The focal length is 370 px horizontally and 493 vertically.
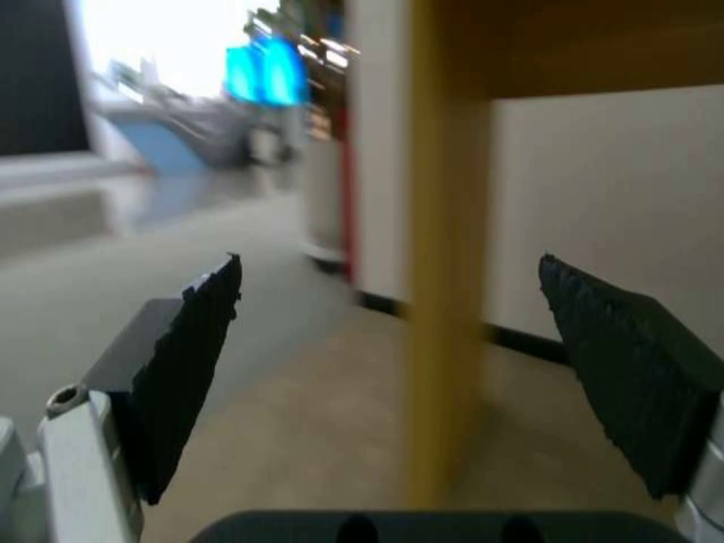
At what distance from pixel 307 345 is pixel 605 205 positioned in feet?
2.85

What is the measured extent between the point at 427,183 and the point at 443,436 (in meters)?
0.35

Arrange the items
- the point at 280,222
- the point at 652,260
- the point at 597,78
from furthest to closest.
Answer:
1. the point at 280,222
2. the point at 652,260
3. the point at 597,78

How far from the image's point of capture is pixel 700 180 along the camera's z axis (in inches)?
30.55

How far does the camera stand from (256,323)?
1315 mm

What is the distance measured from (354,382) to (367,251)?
1.442 ft

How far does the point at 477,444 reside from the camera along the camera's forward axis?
78.1cm

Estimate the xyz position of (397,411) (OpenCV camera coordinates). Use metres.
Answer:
(0.082, 0.248, 0.882)

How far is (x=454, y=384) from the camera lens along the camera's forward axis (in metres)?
0.66

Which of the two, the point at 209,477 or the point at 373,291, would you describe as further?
the point at 373,291

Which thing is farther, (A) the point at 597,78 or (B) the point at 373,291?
(B) the point at 373,291

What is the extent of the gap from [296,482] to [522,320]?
0.70m

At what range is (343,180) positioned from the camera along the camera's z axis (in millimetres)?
1577

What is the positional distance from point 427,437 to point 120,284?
1.68 metres

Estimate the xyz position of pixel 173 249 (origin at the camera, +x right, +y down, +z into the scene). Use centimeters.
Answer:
(-112.8, -11.1, 216.0)

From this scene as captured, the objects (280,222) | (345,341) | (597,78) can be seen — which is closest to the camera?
(597,78)

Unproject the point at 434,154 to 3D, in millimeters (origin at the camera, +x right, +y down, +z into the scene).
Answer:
(94, -119, 484)

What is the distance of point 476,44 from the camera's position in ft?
1.83

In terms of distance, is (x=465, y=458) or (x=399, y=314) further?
(x=399, y=314)

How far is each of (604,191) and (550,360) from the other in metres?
0.36

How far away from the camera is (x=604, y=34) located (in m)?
0.62

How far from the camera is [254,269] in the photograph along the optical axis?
1.80 m

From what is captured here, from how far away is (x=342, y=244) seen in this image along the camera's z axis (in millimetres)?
1660
